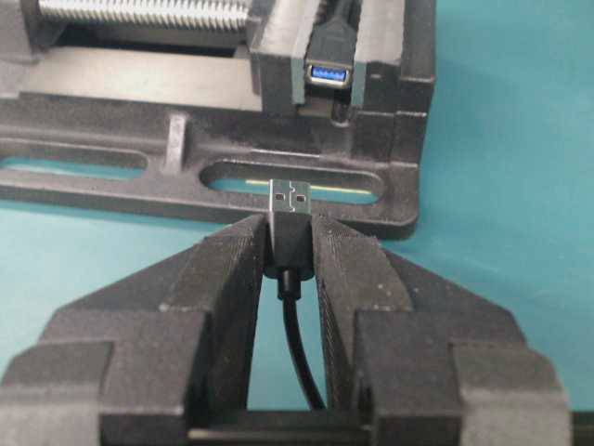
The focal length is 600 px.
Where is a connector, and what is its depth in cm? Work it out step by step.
Position in the image: (330, 53)
Endpoints: (311, 40), (355, 46)
Size in pixels = sqrt((355 - 311)**2 + (46 - 40)**2) = 44 px
Physical size ~ 1.8 cm
Depth = focal length * physical size / size in pixels = 600 * 1.8 / 44 = 24.5 cm
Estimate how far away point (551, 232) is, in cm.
25.0
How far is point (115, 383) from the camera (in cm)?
7.0
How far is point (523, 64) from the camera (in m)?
0.35
